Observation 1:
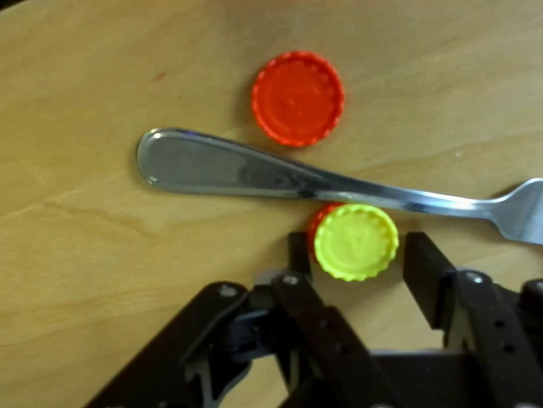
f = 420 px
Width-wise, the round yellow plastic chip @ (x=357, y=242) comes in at 4 centimeters.
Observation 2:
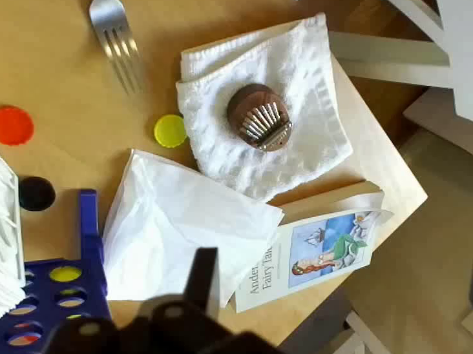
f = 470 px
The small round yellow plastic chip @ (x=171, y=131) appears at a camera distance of 44 centimeters.
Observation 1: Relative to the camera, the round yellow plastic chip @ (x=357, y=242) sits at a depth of 16 centimeters.
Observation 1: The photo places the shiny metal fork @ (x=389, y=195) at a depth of 15 centimeters.
